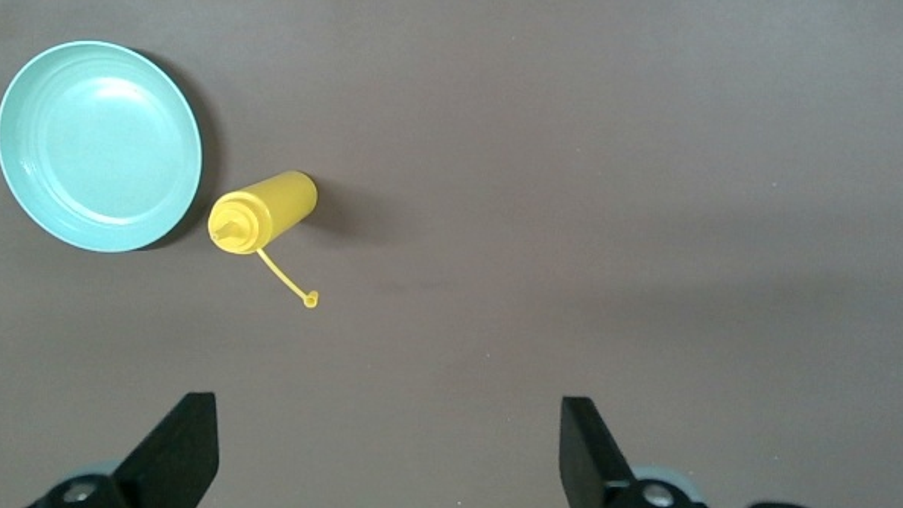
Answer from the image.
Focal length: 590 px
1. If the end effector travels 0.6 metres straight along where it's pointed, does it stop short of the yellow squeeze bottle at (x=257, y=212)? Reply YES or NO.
NO
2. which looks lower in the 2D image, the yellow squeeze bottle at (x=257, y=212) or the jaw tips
The jaw tips
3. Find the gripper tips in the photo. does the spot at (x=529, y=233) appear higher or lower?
Higher
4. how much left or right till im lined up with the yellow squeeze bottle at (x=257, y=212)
Left 4.5 inches
